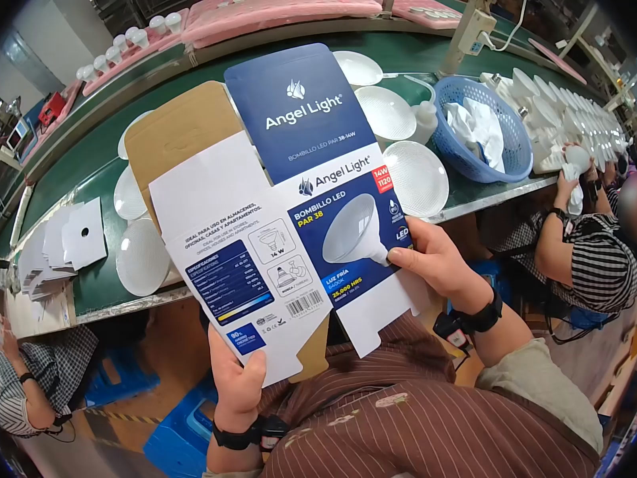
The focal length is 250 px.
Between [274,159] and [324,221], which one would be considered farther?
[324,221]

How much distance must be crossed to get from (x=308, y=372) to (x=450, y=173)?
46.9cm

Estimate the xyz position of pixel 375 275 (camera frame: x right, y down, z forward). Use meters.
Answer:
(0.063, 0.040, 0.264)

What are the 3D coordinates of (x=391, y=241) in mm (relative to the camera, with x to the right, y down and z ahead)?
(81, 3, 265)

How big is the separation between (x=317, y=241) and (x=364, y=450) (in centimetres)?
21.2

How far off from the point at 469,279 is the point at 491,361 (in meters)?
0.165

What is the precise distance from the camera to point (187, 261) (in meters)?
0.206

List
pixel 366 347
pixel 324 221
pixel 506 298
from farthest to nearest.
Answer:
pixel 506 298 > pixel 366 347 > pixel 324 221

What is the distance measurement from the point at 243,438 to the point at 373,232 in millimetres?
319

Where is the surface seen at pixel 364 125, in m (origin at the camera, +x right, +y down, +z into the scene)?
(0.049, -0.120, 0.238)

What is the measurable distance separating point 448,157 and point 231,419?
1.942 feet

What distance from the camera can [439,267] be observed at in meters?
0.245

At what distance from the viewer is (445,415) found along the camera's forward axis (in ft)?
0.539

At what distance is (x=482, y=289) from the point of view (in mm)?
254

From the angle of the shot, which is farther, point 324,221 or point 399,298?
point 399,298

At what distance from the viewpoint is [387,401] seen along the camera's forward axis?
223mm

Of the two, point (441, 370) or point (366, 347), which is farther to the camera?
point (441, 370)

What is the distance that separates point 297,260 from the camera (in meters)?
0.233

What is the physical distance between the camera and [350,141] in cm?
23.4

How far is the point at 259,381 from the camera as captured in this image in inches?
8.28

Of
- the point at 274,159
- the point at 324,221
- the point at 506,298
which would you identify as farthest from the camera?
the point at 506,298

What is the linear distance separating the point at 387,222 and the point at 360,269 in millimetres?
60

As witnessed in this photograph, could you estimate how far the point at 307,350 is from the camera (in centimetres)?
25.4
